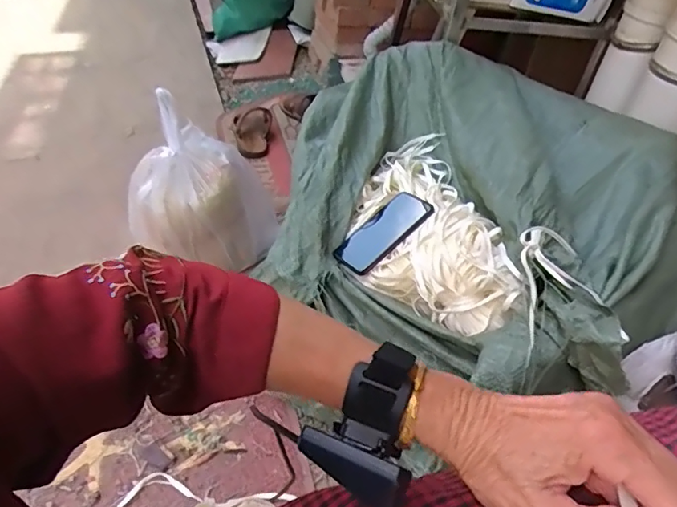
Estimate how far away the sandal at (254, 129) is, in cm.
139.4
